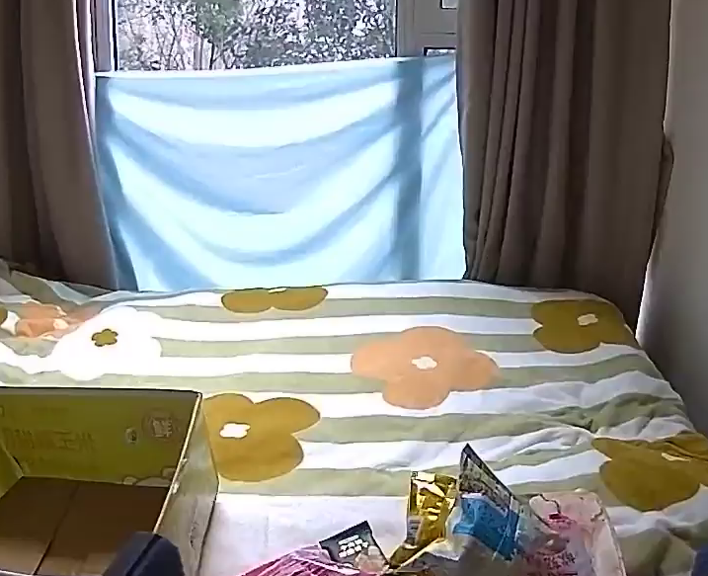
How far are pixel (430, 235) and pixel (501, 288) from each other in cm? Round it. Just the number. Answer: 36
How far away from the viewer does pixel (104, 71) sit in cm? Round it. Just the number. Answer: 160
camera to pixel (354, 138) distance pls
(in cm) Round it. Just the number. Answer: 171
